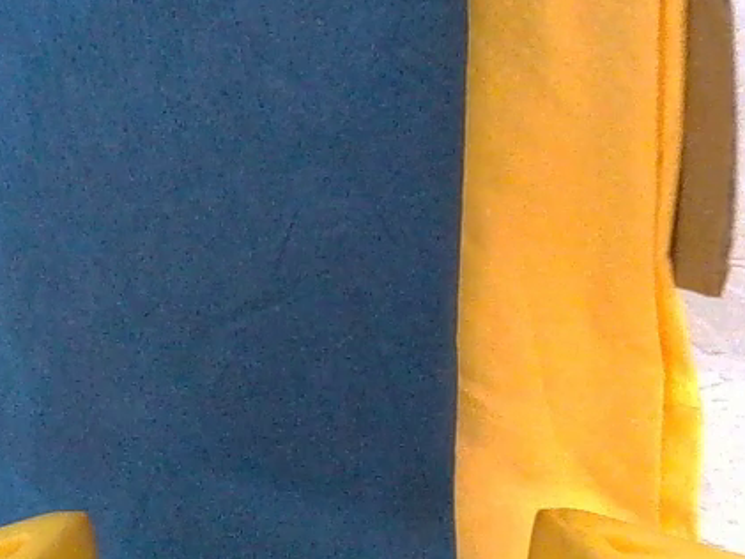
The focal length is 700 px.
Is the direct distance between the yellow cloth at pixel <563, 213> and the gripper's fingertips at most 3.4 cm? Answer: No.
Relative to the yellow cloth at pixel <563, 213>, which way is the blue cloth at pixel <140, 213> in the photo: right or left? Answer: Left.
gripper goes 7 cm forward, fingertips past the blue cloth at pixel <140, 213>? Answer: Yes.
